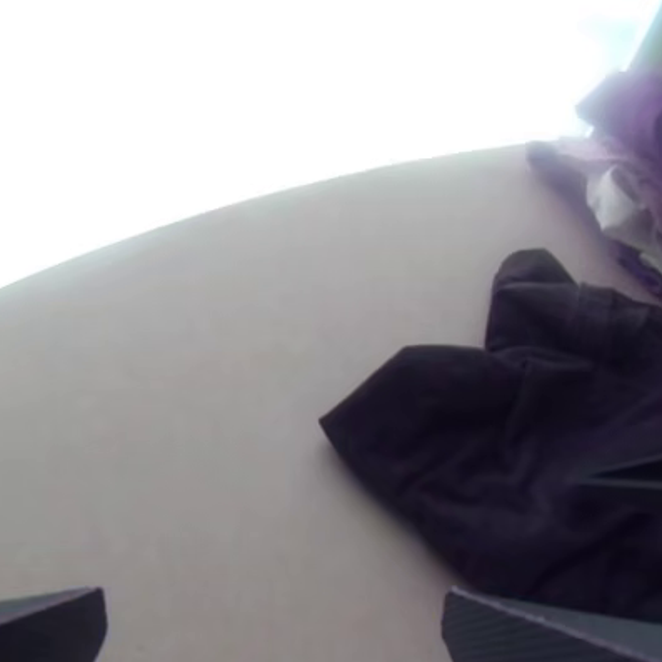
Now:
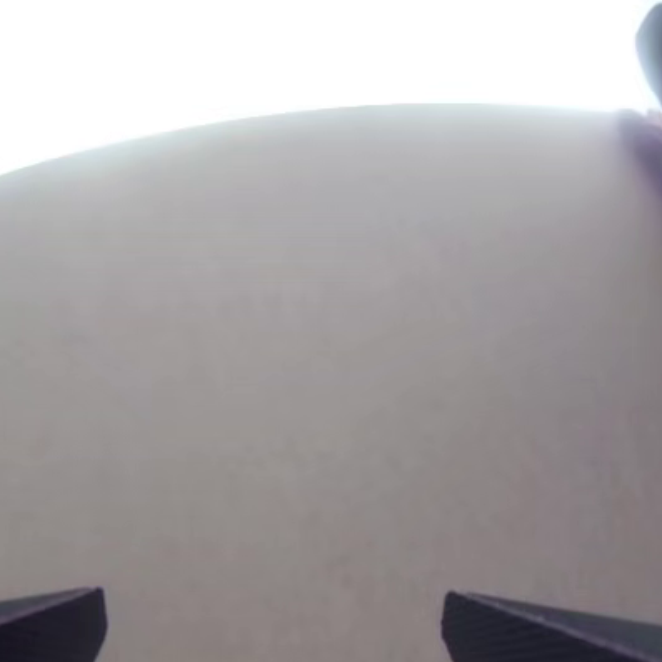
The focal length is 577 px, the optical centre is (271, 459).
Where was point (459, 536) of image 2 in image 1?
out of view
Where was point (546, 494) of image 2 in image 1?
hidden
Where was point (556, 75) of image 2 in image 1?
[460, 114]
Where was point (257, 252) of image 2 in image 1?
[144, 398]
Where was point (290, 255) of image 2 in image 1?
[178, 395]
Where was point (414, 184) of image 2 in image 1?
[307, 282]
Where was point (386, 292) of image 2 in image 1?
[281, 419]
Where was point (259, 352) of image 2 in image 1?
[153, 512]
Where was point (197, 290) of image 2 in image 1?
[86, 452]
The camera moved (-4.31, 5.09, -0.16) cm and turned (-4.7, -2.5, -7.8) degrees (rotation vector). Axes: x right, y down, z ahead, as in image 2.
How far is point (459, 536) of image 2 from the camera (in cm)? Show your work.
Match in image 1: out of view, so can't triangulate
Estimated depth ≈ 27.6 cm
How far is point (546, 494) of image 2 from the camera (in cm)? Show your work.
Match in image 1: hidden, so can't triangulate
Estimated depth ≈ 29.4 cm
